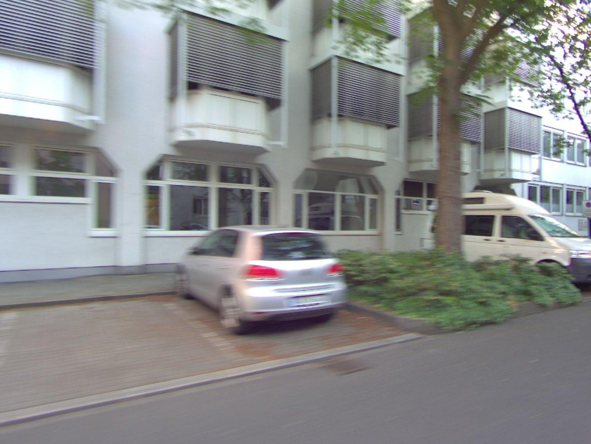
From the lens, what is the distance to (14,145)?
840cm

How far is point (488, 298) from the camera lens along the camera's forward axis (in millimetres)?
6519

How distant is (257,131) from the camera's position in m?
10.3

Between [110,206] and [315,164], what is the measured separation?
21.4ft

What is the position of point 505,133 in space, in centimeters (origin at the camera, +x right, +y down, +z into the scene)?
(903, -365, 1699)

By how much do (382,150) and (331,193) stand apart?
4.23m

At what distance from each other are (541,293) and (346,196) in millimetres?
9072

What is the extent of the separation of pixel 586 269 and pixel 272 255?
26.5ft

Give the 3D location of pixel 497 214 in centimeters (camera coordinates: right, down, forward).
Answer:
(551, -20, 1075)

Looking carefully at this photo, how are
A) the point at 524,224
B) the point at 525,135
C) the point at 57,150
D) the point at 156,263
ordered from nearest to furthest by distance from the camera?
the point at 57,150 → the point at 156,263 → the point at 524,224 → the point at 525,135

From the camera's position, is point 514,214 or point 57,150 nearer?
point 57,150

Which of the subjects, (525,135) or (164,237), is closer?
(164,237)

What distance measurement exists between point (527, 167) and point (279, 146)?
41.7 ft

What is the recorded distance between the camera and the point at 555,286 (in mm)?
8025

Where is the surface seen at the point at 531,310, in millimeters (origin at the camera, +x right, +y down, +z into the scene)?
(4283, 1551, 7222)

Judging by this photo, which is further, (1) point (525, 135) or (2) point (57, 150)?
(1) point (525, 135)

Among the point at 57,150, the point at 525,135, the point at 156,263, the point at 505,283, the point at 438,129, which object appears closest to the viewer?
the point at 505,283

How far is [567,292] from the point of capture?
316 inches

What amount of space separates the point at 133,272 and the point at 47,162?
10.6 ft

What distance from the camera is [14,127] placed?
26.8ft

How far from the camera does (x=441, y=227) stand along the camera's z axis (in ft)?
24.9

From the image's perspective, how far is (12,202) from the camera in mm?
8369

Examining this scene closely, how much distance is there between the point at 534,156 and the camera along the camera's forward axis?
20.9m
